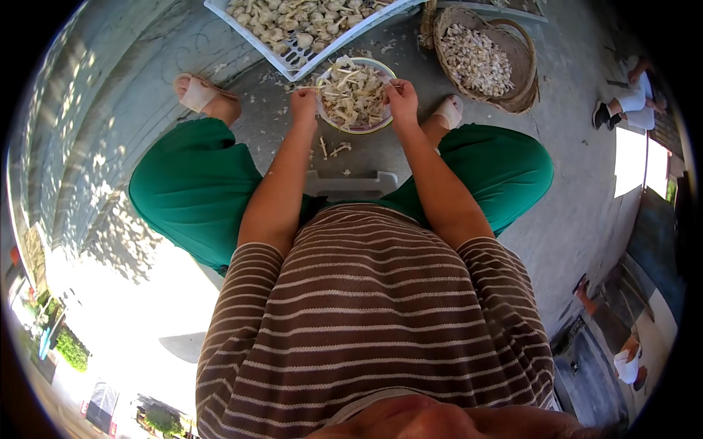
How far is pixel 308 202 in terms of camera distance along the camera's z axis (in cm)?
45.6

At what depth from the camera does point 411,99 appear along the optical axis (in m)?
0.384

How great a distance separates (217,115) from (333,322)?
58.9 centimetres

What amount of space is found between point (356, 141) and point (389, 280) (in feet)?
2.054

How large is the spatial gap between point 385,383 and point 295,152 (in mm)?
355

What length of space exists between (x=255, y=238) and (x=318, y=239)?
10.5 cm

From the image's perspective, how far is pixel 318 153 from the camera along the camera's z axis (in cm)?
73.3

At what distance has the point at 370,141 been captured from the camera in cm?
75.5

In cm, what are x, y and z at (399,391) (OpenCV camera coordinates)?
(4.3, 13.4, 14.8)

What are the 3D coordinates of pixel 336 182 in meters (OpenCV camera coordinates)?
(-0.032, -0.146, 0.706)

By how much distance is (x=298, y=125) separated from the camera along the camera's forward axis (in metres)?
0.376

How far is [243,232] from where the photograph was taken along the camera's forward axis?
1.022 ft

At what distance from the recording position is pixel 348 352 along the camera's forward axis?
0.170 m

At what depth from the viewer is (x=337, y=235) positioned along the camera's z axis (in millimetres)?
280

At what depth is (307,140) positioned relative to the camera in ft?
1.268

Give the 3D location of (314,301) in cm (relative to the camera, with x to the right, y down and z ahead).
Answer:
(-2.9, 6.5, 19.4)

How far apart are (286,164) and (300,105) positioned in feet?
0.488

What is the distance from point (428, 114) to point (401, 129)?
40.1 centimetres
